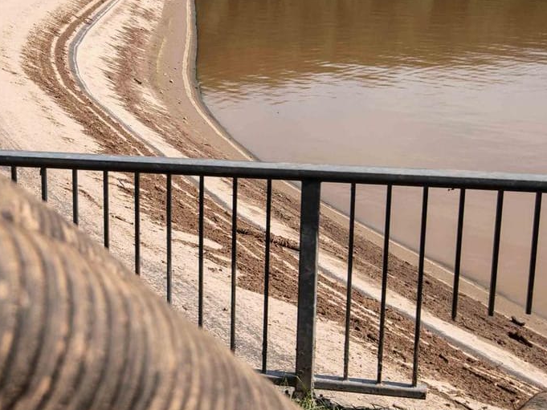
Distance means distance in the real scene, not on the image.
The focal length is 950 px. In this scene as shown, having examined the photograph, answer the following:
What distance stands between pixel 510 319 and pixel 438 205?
451 centimetres

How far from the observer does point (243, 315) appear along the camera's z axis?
7990 mm

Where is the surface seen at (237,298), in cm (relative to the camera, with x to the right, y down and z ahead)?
(-33, 81, 845)

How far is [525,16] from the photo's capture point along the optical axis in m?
40.8

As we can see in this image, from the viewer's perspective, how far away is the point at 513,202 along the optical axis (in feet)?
48.2

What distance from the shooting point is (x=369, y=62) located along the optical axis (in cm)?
2865

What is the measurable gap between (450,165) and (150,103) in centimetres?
705

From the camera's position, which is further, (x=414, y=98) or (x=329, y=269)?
(x=414, y=98)

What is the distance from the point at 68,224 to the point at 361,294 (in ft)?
24.7

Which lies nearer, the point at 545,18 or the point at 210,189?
the point at 210,189

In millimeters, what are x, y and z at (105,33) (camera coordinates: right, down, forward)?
(-5145, -5317, 28852)

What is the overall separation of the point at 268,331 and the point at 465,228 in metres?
6.47

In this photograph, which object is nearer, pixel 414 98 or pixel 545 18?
pixel 414 98

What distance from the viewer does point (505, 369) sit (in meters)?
8.06

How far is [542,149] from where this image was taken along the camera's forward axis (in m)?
18.8

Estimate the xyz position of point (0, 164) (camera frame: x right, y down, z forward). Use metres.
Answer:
(-1.46, -0.22, 4.96)

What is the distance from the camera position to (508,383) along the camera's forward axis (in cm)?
770

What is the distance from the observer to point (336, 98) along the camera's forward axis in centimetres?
2329

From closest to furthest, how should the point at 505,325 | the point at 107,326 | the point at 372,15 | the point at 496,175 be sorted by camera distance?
the point at 107,326
the point at 496,175
the point at 505,325
the point at 372,15

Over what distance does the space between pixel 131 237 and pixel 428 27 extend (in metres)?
28.9

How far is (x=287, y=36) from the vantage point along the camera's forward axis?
112ft

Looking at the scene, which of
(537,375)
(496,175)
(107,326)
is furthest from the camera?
(537,375)

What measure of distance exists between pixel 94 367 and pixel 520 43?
3273 centimetres
